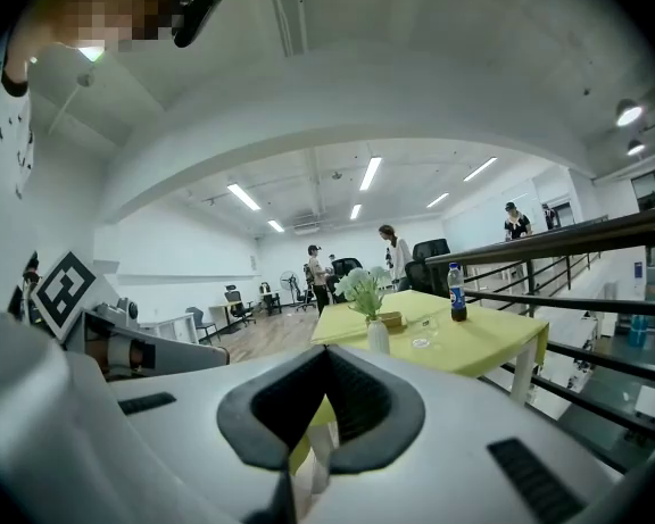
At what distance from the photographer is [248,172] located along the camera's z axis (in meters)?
3.143

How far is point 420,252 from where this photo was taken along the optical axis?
4.512 ft

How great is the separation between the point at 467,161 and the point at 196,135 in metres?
5.685

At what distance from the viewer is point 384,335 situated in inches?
17.91

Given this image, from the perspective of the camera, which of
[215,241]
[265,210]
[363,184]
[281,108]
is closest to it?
[281,108]

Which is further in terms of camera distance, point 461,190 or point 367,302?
point 461,190

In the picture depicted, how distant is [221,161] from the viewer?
1.243 meters

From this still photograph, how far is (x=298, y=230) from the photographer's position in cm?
564.9

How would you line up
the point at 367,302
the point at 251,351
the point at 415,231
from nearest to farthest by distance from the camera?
the point at 367,302
the point at 251,351
the point at 415,231

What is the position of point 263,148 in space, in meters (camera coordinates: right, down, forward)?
(-0.535, -0.956, 1.236)

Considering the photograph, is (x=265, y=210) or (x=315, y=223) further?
(x=315, y=223)

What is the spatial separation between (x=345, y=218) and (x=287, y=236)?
2086mm

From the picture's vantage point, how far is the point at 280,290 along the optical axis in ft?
18.581

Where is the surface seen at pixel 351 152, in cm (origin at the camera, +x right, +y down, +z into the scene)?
(54.0, -238.3, 337.0)

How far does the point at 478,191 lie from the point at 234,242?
7762mm

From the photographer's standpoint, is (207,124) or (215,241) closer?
(207,124)

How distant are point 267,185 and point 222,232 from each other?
2111mm

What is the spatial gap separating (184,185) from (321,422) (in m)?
2.124

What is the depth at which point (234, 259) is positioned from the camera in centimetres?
503.4

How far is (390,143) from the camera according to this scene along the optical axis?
3024mm

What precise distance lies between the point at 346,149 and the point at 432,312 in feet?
11.885

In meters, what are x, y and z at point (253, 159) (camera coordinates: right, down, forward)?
(-0.665, -0.922, 1.337)

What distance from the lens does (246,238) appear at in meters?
5.908
